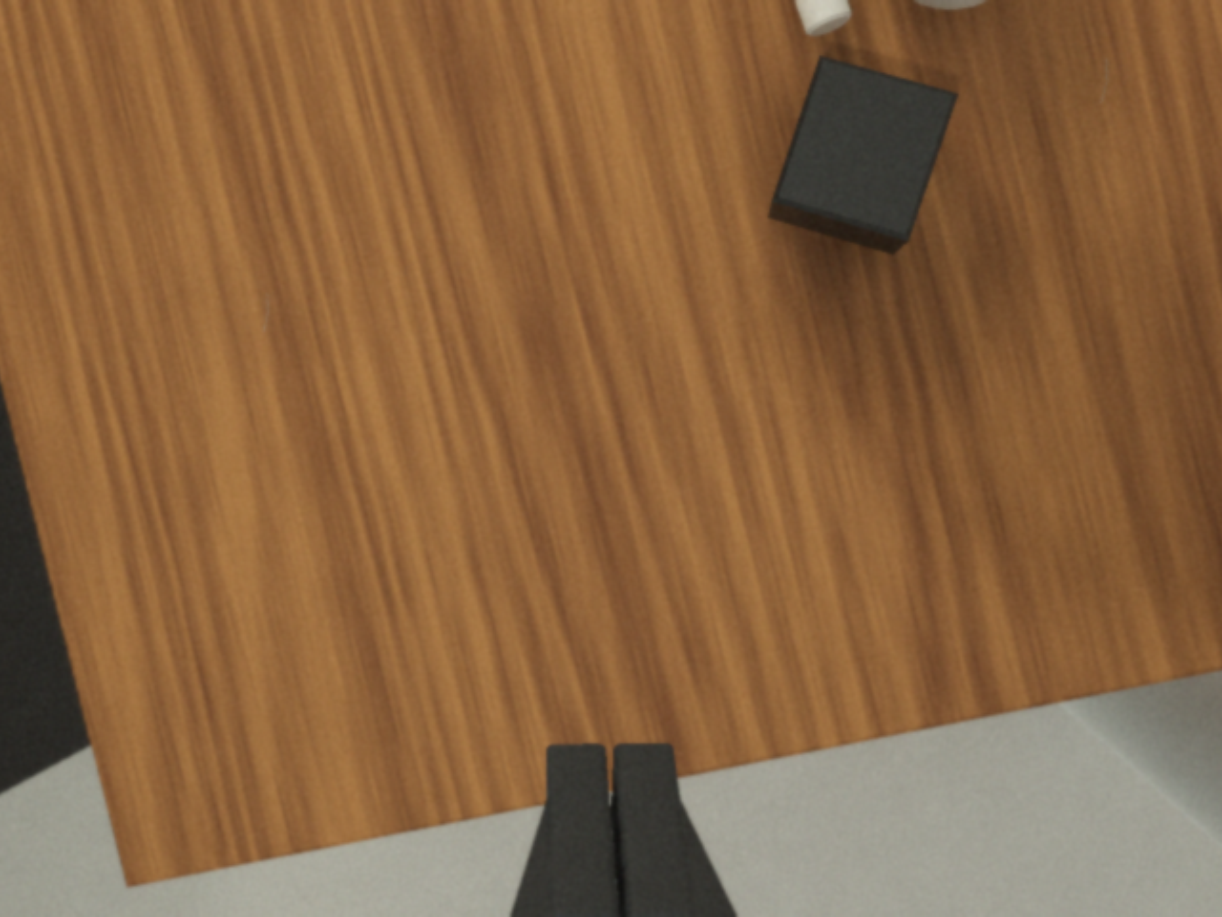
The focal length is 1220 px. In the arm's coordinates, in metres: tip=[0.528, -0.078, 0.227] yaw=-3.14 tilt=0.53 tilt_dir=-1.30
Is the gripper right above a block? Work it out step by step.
Block: at (862, 155)
Spot straight below the gripper: (681, 544)
Error right in the picture ≈ 0.050 m
Error up in the picture ≈ 0.110 m
Picture right, in the arm's axes = (cos(yaw), sin(yaw)) = (cos(-3.14), sin(-3.14)) = (-1.000, -0.002)
Picture up, in the arm's axes = (-sin(yaw), cos(yaw)) = (0.002, -1.000)
Move = error right * picture right + error up * picture up = 0.050 * (-1.000, -0.002) + 0.110 * (0.002, -1.000) = (-0.050, -0.110) m
New position = tip + move = (0.528, -0.078) + (-0.050, -0.110) = (0.478, -0.188) m
Length of the move = sqrt((-0.050)^2 + (-0.110)^2) = 0.121 m
Lined up (within 0.02 m)? 0.121 >= 0.02, so no
